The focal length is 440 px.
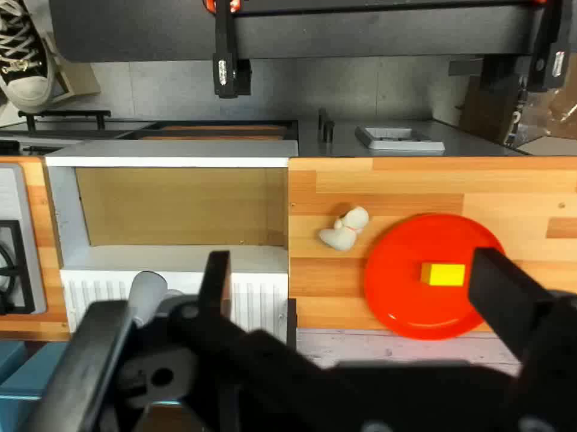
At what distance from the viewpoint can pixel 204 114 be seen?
1175 mm

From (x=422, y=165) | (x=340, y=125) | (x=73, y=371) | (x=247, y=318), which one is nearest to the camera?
(x=73, y=371)

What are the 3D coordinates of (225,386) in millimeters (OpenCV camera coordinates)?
(-13, 36, 92)

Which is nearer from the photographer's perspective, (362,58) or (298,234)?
(298,234)

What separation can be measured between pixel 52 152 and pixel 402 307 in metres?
0.57

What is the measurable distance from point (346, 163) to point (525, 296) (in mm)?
447

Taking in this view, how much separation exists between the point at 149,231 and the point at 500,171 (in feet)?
1.70

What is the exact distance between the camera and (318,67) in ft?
3.68

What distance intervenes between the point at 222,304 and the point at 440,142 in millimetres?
599

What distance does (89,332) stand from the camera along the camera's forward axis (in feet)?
0.34

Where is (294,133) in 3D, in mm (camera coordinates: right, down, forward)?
(11, -163, 868)

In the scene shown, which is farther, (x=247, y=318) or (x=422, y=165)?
(x=247, y=318)

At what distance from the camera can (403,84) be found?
44.27 inches

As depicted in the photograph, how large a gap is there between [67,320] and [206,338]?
26.14 inches

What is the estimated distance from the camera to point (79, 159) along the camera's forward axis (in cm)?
63.7

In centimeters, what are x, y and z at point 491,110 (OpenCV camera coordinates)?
(41.4, -21.6, 90.8)

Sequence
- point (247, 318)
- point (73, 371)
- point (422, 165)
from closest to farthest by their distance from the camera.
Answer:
point (73, 371) → point (422, 165) → point (247, 318)

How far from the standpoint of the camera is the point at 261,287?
2.057 feet

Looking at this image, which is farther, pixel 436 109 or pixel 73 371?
pixel 436 109

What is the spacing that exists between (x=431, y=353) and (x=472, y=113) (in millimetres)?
629

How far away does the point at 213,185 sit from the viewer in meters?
0.68

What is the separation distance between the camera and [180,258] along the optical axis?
2.228 feet

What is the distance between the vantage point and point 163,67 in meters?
1.14
